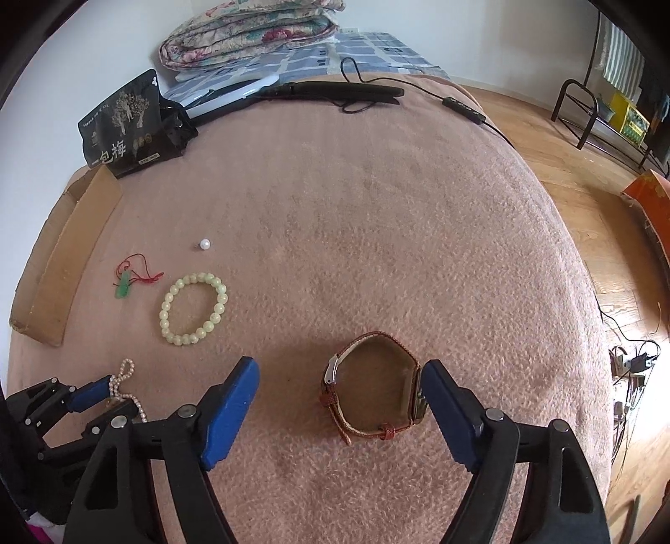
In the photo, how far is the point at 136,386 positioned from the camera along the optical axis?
0.15 m

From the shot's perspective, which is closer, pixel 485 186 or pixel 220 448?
pixel 220 448

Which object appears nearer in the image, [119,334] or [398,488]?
[398,488]

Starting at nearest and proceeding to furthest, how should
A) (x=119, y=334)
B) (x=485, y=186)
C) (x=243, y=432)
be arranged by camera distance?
(x=243, y=432) < (x=119, y=334) < (x=485, y=186)

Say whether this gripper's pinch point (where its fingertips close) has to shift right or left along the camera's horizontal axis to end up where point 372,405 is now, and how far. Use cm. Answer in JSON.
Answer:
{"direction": "right", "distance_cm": 1.9}

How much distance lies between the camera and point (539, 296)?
15.2 centimetres

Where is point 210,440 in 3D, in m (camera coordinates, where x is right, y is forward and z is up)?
(-0.038, 0.061, -0.045)

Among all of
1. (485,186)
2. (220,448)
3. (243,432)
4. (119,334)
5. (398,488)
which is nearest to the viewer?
(220,448)

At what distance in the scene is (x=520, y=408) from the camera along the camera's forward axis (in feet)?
0.40

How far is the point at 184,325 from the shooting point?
0.17 m

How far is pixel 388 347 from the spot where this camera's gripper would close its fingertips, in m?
0.03

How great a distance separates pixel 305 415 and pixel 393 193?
0.589 ft

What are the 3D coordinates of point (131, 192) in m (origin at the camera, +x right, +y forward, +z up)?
(-0.297, 0.265, 0.143)

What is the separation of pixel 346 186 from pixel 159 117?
0.944ft

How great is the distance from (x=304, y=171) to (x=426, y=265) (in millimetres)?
145

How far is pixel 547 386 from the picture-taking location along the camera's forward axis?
12.2 centimetres

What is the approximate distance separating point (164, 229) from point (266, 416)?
0.21 meters

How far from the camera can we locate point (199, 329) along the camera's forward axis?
0.520 feet

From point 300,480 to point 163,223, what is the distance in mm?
260

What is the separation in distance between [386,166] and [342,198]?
6.0 centimetres

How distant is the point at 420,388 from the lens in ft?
0.39

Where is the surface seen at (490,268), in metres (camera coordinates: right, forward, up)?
(0.113, 0.165, 0.017)

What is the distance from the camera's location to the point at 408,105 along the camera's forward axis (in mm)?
284

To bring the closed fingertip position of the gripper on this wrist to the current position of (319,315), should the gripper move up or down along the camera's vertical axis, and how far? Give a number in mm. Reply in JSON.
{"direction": "up", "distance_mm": 21}

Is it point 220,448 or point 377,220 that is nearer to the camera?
point 220,448

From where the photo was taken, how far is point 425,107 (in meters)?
0.28

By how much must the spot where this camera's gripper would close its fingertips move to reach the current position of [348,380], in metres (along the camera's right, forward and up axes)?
(0.005, 0.013, -0.015)
